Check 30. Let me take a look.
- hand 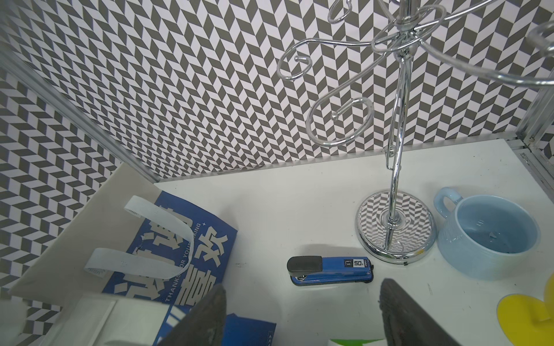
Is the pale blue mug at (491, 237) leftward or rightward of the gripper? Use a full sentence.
To reach the pale blue mug at (491, 237), the hand has to go right.
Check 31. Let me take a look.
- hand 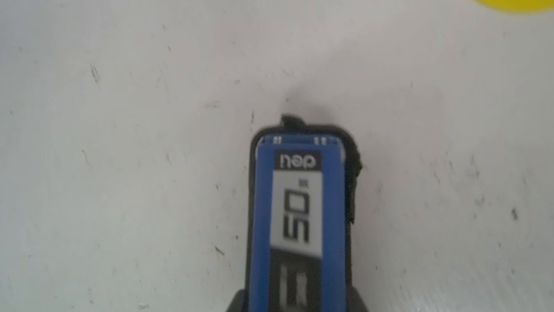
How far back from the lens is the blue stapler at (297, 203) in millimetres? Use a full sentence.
The depth of the blue stapler at (297, 203) is 76 millimetres.
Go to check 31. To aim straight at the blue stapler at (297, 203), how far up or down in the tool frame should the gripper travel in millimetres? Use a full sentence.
In gripper coordinates, the vertical delta from the gripper's pointing axis to the blue stapler at (297, 203) is 38 millimetres up.
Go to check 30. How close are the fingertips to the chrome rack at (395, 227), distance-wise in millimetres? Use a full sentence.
The separation between the fingertips and the chrome rack at (395, 227) measures 345 millimetres.
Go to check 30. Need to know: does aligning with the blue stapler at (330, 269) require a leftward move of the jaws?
no
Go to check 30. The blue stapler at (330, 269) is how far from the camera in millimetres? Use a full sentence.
The depth at the blue stapler at (330, 269) is 339 millimetres.
